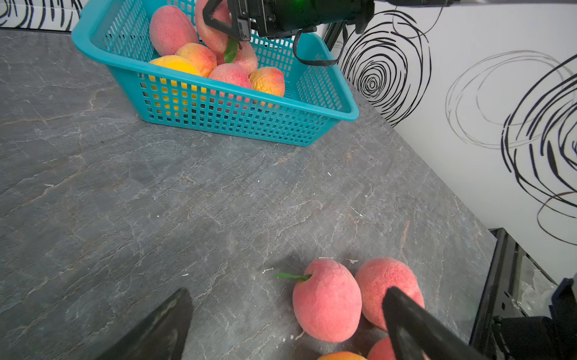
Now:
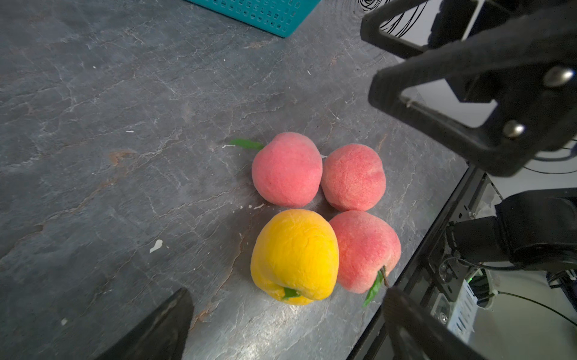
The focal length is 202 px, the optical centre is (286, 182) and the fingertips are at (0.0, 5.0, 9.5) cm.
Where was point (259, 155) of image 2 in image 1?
[301, 291]
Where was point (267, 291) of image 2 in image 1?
out of view
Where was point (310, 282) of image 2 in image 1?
out of view
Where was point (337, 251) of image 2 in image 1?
out of view
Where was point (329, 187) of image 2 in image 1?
[367, 307]
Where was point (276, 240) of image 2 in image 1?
out of view
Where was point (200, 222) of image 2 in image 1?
out of view
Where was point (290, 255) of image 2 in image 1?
out of view
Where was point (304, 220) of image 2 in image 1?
out of view
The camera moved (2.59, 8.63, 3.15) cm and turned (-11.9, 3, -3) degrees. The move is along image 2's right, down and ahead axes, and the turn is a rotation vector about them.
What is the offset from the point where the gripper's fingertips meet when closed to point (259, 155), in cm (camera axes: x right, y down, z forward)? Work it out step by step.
Match in image 1: (301, 291)
Lens distortion: small, but non-square pixels can throw off triangulation
Estimated depth ≈ 19.5 cm
Right of the camera ≈ -2.6 cm
Down from the camera ≈ -2.4 cm
From the fingertips = (right, down, depth) - fingertips = (-2.6, -2.4, 19.5) - (0.0, 5.0, 9.5) = (-2.6, -7.4, 10.0) cm
Would closing now pinch that exact spot? no
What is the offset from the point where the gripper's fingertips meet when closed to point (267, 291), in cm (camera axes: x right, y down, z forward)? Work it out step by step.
Match in image 1: out of view, so can't triangulate
Estimated depth ≈ 16.9 cm
Right of the camera ≈ -1.7 cm
Down from the camera ≈ 8.6 cm
From the fingertips = (right, down, depth) - fingertips = (-1.7, 8.6, 16.9) - (0.0, 5.0, 9.5) = (-1.7, 3.6, 7.4) cm
Would closing now pinch that exact spot? no
